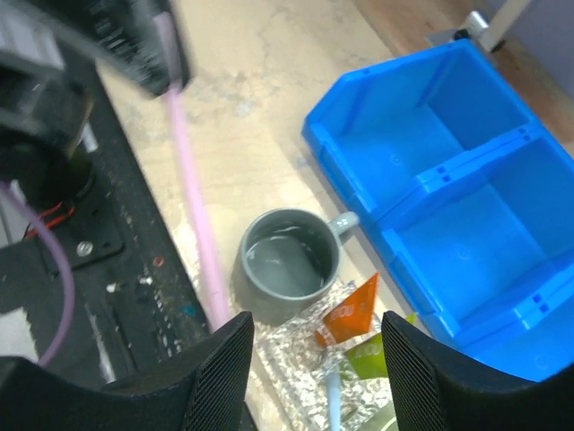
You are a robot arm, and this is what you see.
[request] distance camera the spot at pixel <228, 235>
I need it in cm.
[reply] Depth: 44.4 cm.
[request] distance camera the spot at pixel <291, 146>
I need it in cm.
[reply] Depth: 50.9 cm.
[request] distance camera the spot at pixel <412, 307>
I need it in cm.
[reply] Depth: 42.6 cm.
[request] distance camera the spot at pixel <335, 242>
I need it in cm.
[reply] Depth: 36.1 cm.
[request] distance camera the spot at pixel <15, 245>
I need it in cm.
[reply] Depth: 40.2 cm.
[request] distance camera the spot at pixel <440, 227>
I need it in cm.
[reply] Depth: 48.3 cm.
